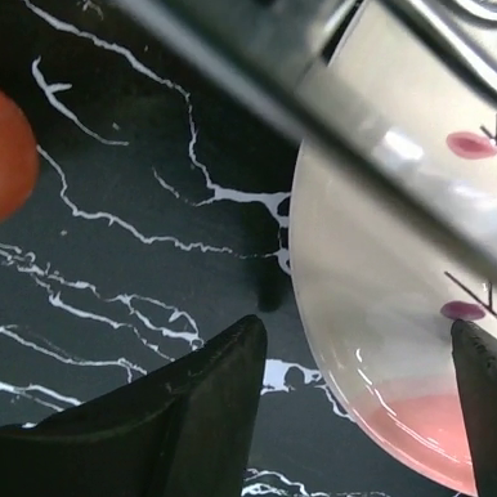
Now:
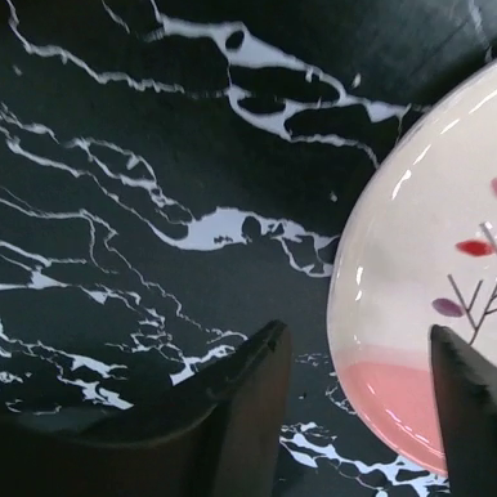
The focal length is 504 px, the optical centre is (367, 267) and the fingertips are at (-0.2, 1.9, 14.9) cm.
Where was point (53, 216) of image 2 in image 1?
[90, 364]
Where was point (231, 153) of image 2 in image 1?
[277, 310]
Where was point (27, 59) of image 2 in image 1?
[73, 222]
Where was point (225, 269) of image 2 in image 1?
[264, 415]
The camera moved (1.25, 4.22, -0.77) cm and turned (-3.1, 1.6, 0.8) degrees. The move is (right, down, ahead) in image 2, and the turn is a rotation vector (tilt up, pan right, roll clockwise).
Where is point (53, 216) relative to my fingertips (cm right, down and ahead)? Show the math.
In image 1: (90, 364)
Lens distortion: small
Without the rotation = (90, 364) rotated by (3.1, -1.6, -0.8) degrees = (75, 341)
Shift in y = 341 - 216 = 125 px
Pixels from centre = 341 - 267 = 74 px
Depth = (focal length * move down - pixels from centre * move ahead) / shift = (504 * 4.22 - 74 * (-0.77)) / 125 = (2126.88 - (-56.98)) / 125 = 2183.86 / 125 = 17.5 cm
Right of the camera: about -11.1 cm
Down from the camera: about -1.8 cm
From the fingertips = (right, down, depth) - fingertips = (-11.1, -1.8, 17.5) - (-0.2, 1.9, 14.9) = (-10.9, -3.7, 2.6) cm
Would closing now pinch that exact spot? no
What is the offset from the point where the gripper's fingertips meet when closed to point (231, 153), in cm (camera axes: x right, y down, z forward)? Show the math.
In image 1: (277, 310)
Lens distortion: small
Without the rotation = (277, 310) rotated by (3.1, -1.6, -0.8) degrees = (263, 284)
Shift in y = 284 - 153 = 131 px
Pixels from centre = 284 - 267 = 17 px
Depth = (focal length * move down - pixels from centre * move ahead) / shift = (504 * 4.22 - 17 * (-0.77)) / 131 = (2126.88 - (-13.09)) / 131 = 2139.97 / 131 = 16.3 cm
Right of the camera = (x - centre x) * depth / focal length = (231 - 367) * 16.3 / 504 = -4.4 cm
Down from the camera = (y - centre y) * depth / focal length = (153 - 267) * 16.3 / 504 = -3.7 cm
From the fingertips = (right, down, depth) - fingertips = (-4.4, -3.7, 16.3) - (-0.2, 1.9, 14.9) = (-4.2, -5.6, 1.4) cm
Would closing now pinch that exact spot? no
